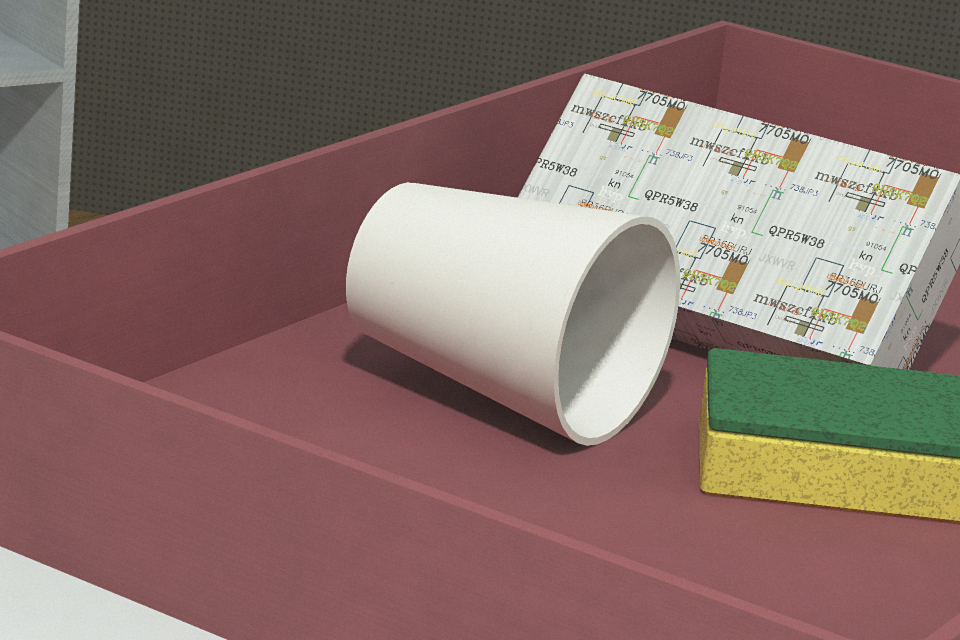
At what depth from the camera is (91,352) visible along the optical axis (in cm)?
112.1

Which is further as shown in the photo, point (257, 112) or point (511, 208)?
point (257, 112)

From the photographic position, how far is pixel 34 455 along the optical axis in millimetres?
989

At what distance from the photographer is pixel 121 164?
4.226 m

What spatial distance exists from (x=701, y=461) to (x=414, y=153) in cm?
23.1

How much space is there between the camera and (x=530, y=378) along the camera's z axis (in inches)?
43.43

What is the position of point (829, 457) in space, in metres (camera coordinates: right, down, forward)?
(0.130, 0.051, 1.092)

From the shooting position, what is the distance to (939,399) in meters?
1.129

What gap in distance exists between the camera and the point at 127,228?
111.8cm

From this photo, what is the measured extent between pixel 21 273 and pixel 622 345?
24.5 cm

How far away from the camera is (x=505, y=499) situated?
1.081m

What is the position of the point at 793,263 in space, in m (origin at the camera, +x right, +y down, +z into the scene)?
(0.129, -0.023, 1.208)

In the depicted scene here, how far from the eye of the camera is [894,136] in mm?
1448

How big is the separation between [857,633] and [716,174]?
0.962 ft

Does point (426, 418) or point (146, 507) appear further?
point (426, 418)

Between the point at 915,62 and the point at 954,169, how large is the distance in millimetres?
2575

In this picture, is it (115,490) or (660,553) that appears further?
(660,553)
